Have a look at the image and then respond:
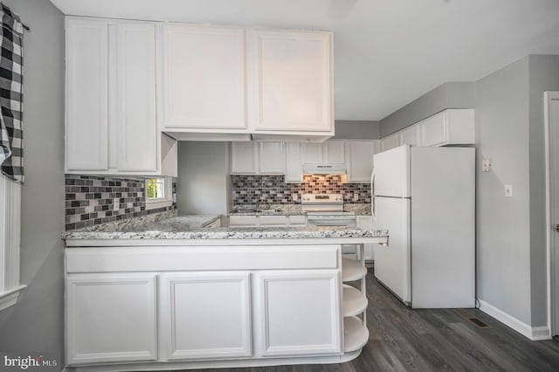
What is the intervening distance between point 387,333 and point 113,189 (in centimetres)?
265

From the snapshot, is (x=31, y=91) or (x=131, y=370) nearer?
(x=31, y=91)

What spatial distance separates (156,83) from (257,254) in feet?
4.42

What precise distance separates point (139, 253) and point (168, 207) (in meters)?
1.60

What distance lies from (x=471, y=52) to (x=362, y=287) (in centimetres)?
219

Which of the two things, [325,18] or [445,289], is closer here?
[325,18]

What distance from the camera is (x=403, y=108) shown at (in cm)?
358

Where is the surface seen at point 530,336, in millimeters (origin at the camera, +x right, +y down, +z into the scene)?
(2111, 1267, 2057)

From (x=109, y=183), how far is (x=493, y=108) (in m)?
3.64

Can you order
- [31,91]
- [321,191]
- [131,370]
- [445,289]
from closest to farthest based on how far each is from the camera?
[31,91] → [131,370] → [445,289] → [321,191]

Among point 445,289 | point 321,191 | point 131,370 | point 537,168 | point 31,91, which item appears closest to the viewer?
point 31,91

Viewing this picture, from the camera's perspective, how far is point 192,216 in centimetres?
318

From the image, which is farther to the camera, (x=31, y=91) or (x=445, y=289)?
(x=445, y=289)

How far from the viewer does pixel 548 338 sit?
2049 millimetres

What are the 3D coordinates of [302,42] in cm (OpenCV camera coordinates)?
(17, -103, 175)

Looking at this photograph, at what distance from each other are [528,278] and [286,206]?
3.13 m

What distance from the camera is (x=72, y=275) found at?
1.58 m

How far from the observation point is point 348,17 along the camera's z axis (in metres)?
1.64

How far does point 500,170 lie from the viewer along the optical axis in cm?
236

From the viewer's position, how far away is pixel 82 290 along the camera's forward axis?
1.57 m

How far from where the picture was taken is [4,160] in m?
1.20

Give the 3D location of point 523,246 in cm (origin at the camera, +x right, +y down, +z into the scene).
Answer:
(214, 53, 214)

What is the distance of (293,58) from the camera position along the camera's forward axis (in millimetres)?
1741
